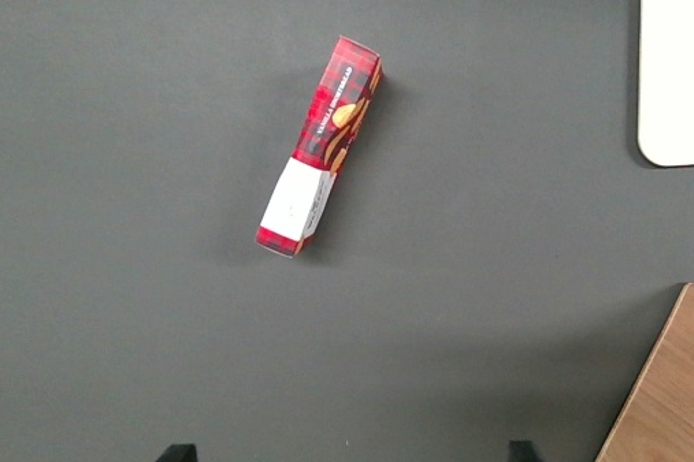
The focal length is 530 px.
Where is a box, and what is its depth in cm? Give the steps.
Pixel: (349, 81)
Endpoints: (278, 251), (363, 47)
Apparent size = √((363 - 278)² + (251 - 47)²) = 221 px
Physical size ≈ 20.6 cm
Distance = focal length · physical size / apparent size = 530 · 20.6 / 221 = 49.4 cm
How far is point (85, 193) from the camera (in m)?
0.607
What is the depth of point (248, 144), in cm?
59.7
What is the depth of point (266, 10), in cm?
56.9
